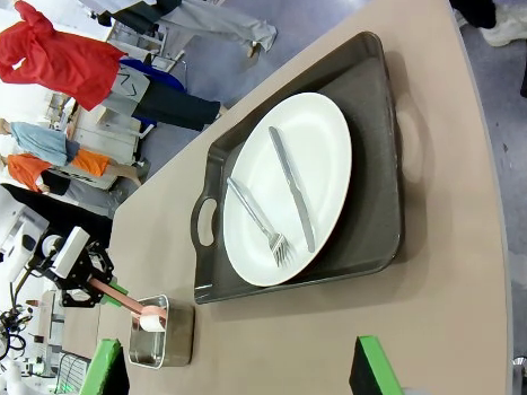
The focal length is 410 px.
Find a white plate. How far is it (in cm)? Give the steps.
Position in the image: (310, 124)
Edge pixels: (255, 284), (319, 94)
Size in the image = √((319 - 255)² + (284 - 94)²) = 200 px
Physical size ≈ 25.6 cm
Depth = focal length · physical size / size in the image = 410 · 25.6 / 200 = 52.5 cm
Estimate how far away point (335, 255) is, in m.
0.440
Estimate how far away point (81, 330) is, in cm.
227.1
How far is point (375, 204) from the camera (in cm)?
40.5
